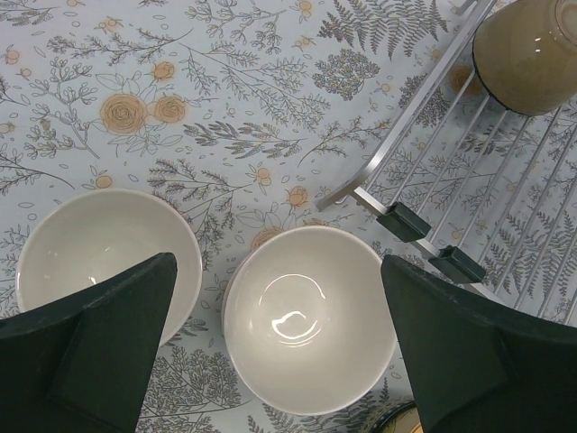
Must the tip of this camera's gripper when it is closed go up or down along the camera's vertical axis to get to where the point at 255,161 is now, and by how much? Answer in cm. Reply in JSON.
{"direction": "up", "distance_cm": 7.2}

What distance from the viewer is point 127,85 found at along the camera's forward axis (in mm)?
322

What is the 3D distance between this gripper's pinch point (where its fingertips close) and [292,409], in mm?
112

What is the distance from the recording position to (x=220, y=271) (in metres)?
0.305

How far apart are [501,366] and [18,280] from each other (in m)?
0.257

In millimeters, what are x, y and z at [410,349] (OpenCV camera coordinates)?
(44, 44, 119)

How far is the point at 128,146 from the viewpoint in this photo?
1.022 ft

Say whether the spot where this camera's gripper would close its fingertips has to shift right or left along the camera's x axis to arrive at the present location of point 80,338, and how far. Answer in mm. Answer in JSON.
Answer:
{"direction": "left", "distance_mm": 45}

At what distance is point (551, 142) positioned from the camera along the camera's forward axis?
0.395 meters

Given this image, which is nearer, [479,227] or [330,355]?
[330,355]

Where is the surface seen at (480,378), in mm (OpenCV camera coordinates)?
(44, 35, 78)

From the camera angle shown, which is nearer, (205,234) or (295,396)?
(295,396)

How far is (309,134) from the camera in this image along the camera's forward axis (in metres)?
0.344

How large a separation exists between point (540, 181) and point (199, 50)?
0.385m

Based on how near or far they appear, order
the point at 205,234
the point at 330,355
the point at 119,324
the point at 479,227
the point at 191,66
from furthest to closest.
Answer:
the point at 479,227
the point at 191,66
the point at 205,234
the point at 330,355
the point at 119,324

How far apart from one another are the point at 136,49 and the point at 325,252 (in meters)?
0.261

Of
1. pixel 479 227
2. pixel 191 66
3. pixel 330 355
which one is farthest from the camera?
pixel 479 227

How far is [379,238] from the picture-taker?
1.103 feet

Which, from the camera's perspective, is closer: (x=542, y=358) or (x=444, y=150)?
(x=542, y=358)

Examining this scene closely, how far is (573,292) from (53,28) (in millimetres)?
573

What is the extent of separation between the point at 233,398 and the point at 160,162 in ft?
0.688

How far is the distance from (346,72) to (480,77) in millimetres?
127

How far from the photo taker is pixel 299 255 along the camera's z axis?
256 mm

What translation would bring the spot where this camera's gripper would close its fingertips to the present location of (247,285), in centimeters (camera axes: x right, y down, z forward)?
(-2.2, 2.7, 9.5)

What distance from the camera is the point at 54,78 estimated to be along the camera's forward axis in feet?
1.022

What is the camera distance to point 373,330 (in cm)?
24.4

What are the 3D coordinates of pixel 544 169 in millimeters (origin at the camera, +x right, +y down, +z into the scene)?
(292, -56, 386)
